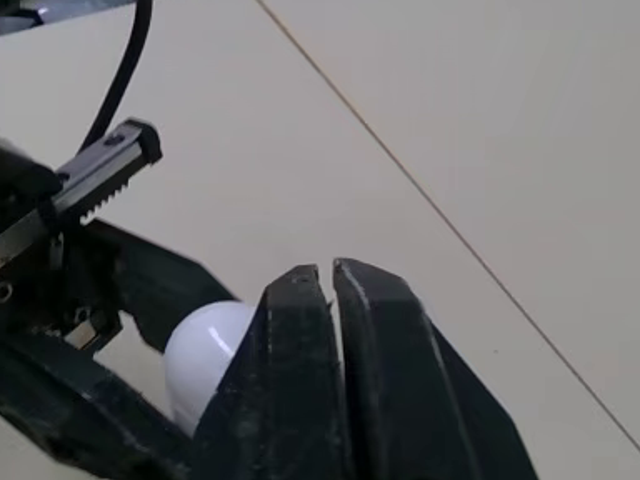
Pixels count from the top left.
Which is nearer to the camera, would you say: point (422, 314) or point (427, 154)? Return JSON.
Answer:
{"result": "point (422, 314)"}
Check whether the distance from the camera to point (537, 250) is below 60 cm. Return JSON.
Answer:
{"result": true}
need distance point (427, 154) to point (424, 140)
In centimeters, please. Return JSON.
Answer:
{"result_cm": 1.5}
